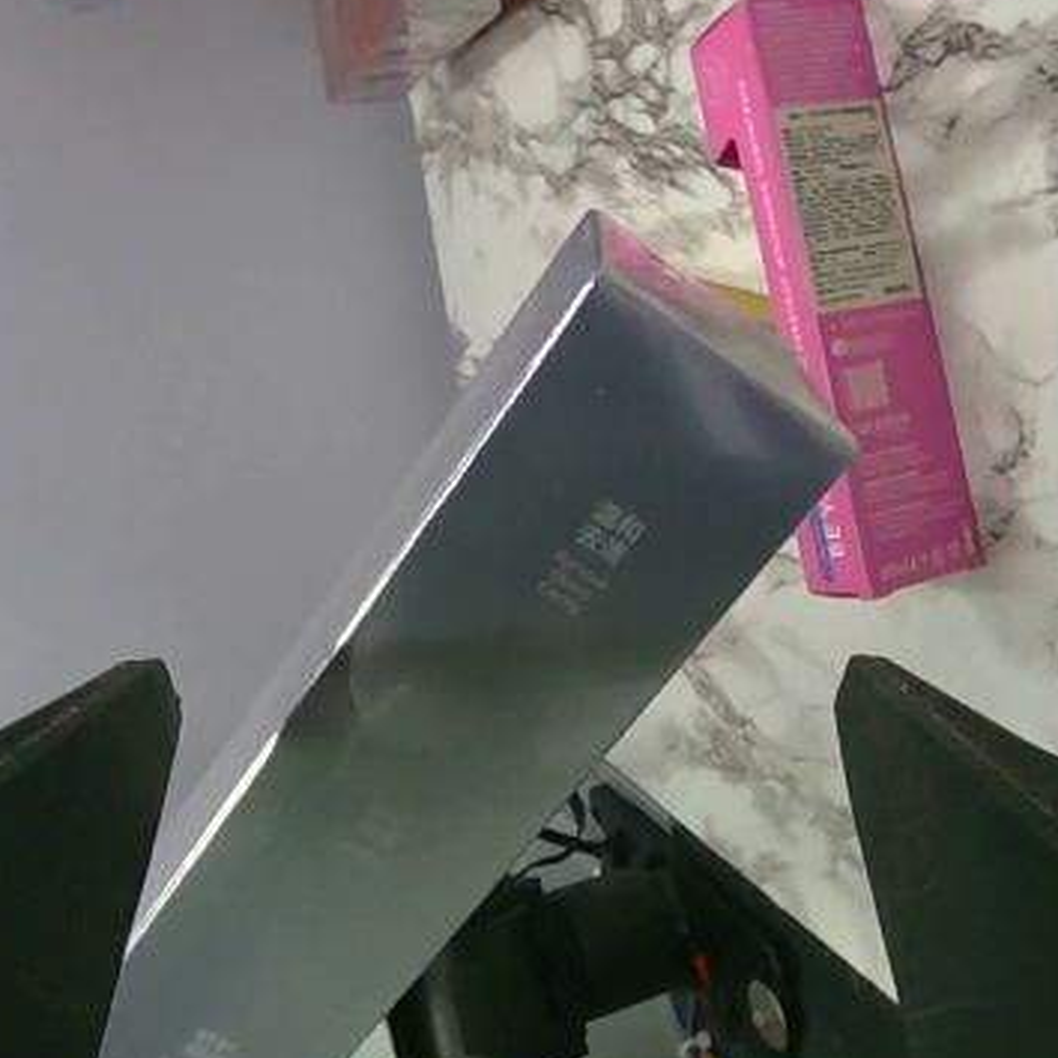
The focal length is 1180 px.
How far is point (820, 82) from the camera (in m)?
0.303
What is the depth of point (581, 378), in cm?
13.1
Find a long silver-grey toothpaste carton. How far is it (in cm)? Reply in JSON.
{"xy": [638, 449], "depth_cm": 13.5}
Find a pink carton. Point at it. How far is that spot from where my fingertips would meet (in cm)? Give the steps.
Where the fingertips would meet: pixel (500, 688), depth ~ 14.9 cm
Pink carton: pixel (790, 76), depth ~ 30.0 cm
Forward = object depth - fingertip depth = 30.0 - 14.9 = 15.1 cm
Right of the fingertips ~ 6.8 cm
Down from the fingertips ~ -13.7 cm
Straight-line distance = sqrt(forward**2 + right**2 + down**2) = sqrt(15.1**2 + 6.8**2 + (-13.7)**2) = 21.5 cm
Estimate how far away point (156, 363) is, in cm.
71.6
